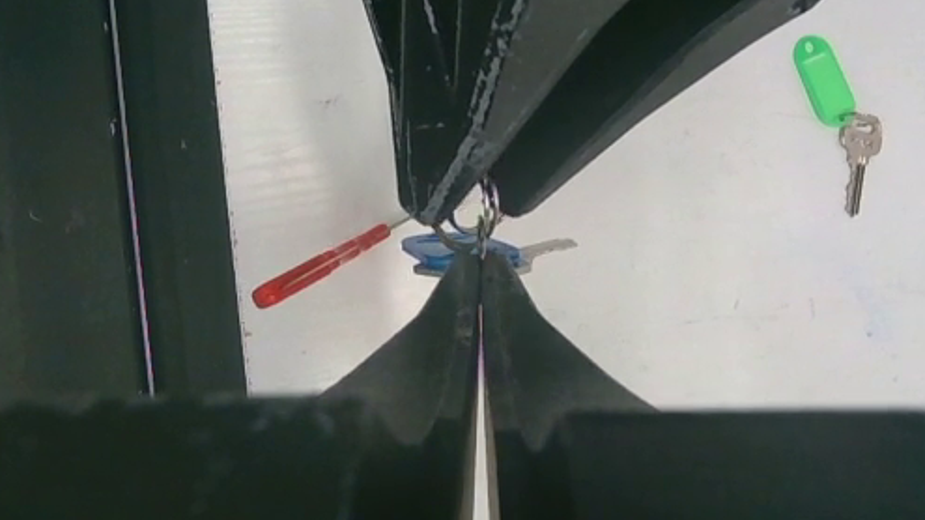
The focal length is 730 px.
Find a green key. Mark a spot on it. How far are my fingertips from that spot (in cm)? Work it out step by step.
Where the fingertips would meet: pixel (479, 271), depth: about 14.9 cm
Green key: pixel (823, 77), depth: about 36.6 cm
Forward = object depth - fingertip depth = 36.6 - 14.9 = 21.7 cm
Right of the fingertips: about 17.1 cm
Down from the fingertips: about -7.2 cm
Straight-line distance = sqrt(forward^2 + right^2 + down^2) = sqrt(21.7^2 + 17.1^2 + (-7.2)^2) = 28.6 cm
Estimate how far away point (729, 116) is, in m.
0.355
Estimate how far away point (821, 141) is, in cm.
36.8
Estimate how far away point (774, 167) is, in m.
0.360
